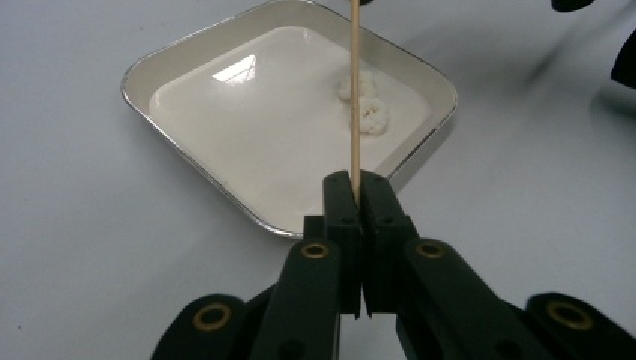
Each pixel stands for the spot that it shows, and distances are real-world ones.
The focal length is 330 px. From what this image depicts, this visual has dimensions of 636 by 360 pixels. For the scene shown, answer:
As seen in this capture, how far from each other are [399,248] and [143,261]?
0.380 feet

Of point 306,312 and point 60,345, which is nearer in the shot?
point 306,312

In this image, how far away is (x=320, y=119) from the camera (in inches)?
7.62

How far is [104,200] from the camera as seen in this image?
0.502 ft

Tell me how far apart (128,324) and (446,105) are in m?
0.194

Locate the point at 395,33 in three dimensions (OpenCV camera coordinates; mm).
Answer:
(61, -117, 259)

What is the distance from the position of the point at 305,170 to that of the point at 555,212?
0.448 feet

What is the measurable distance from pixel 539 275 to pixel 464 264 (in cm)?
12.0

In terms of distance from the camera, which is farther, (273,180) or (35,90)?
(35,90)

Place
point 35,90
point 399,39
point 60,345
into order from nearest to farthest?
point 60,345 < point 35,90 < point 399,39

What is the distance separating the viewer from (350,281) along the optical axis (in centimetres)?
7.7

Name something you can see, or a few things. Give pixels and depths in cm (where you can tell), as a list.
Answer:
- shallow white tray (260,129): 18.5 cm
- thin wooden skewer (356,90)

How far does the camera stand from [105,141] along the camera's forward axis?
17.2cm

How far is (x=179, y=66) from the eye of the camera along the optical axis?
200mm

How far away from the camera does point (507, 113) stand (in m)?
0.217

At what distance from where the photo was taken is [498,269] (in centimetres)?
15.3

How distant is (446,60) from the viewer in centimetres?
24.5

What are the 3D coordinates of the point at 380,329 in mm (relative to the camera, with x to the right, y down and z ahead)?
(25, 61, 132)
